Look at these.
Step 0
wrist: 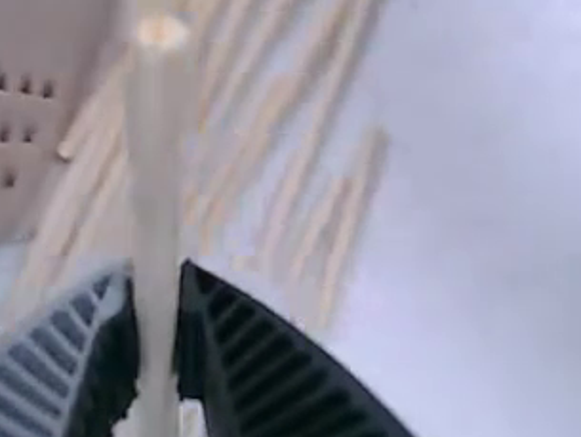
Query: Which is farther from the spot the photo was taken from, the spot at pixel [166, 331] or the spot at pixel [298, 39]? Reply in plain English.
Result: Checking the spot at pixel [166, 331] against the spot at pixel [298, 39], the farther from the camera turns out to be the spot at pixel [298, 39].
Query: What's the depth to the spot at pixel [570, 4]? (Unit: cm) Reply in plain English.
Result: Along the camera's viewing axis, the spot at pixel [570, 4] is 26.1cm out.
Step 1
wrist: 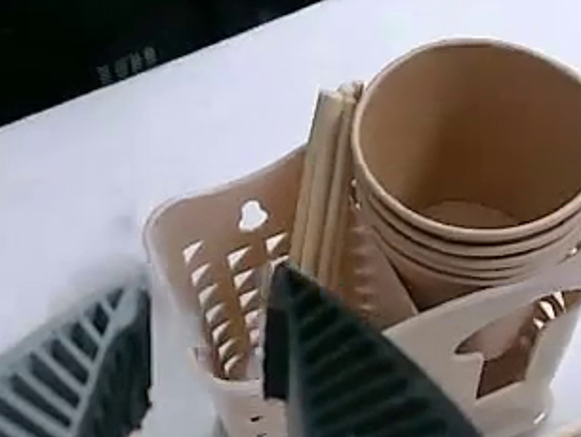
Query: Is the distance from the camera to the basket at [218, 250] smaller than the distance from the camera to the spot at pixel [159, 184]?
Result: yes
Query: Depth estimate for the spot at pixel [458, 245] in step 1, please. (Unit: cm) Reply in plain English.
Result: The camera sees the spot at pixel [458, 245] in step 1 at a depth of 25.4cm.
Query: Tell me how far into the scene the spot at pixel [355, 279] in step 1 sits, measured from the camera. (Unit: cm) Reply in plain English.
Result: The camera is separated from the spot at pixel [355, 279] in step 1 by 31.1cm.
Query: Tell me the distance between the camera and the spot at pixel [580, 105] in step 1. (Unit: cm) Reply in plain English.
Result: Seen from the camera, the spot at pixel [580, 105] in step 1 lies at a depth of 27.3cm.
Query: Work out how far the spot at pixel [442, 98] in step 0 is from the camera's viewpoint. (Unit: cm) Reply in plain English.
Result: Seen from the camera, the spot at pixel [442, 98] in step 0 lies at a depth of 26.9cm.
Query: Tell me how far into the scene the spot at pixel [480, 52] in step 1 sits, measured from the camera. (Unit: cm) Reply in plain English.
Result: From where the picture was taken, the spot at pixel [480, 52] in step 1 is about 28.0cm away.
